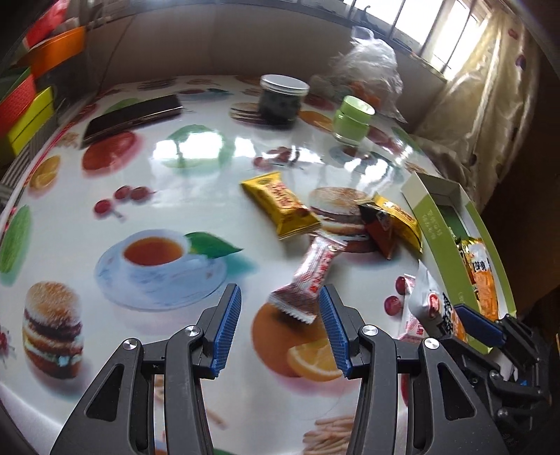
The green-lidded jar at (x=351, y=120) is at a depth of 27 centimeters.
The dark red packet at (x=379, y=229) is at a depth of 19 centimeters.
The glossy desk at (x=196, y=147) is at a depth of 22 centimeters.
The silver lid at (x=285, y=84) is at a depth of 25 centimeters.
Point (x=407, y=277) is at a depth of 18 centimeters.
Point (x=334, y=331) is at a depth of 8 centimeters.
